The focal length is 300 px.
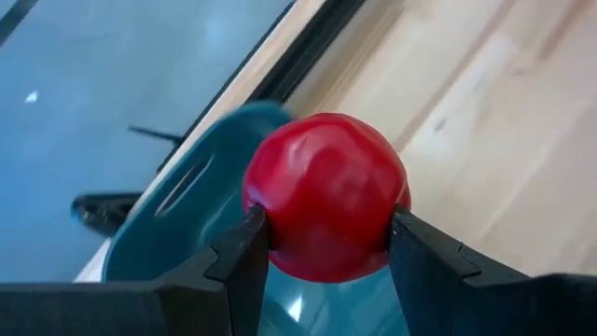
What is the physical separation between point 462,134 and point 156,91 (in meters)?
1.209

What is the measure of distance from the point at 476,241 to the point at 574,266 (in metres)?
0.071

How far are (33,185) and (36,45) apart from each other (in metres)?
0.569

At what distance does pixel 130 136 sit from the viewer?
1.181 m

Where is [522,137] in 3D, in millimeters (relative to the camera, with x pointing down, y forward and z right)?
(-25, 227, 169)

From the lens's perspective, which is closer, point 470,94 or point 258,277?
point 258,277

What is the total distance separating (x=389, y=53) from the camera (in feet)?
0.780

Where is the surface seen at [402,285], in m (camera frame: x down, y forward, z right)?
(0.033, 0.086, 0.029)

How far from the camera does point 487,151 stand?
0.748ft

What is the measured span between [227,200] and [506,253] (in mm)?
210

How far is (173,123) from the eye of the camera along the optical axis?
46.22 inches

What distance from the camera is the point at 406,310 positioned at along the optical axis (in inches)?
3.33

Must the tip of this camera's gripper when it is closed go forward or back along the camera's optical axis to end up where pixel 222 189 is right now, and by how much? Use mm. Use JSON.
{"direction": "forward", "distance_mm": 96}

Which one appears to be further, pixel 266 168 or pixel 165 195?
pixel 165 195

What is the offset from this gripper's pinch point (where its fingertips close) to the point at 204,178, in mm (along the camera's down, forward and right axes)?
(-14, 75, -69)

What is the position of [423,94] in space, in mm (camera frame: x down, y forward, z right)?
(-59, 234, 96)

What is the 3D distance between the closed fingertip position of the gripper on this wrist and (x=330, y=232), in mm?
14

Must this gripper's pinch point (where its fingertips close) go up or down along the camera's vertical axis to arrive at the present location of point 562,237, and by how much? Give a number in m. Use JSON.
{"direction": "down", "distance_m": 0.030}

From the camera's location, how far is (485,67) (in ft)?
0.761

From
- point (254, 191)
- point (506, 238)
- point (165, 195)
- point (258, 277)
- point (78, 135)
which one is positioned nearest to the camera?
point (258, 277)

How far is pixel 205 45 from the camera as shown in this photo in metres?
1.174

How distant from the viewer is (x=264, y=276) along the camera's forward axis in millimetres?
91

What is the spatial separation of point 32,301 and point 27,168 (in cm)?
157.7

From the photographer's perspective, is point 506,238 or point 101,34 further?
point 101,34

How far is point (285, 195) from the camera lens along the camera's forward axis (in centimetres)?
9.7

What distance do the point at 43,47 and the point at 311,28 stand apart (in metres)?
1.497

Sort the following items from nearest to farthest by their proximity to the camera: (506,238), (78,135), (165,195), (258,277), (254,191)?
(258,277) < (254,191) < (165,195) < (506,238) < (78,135)
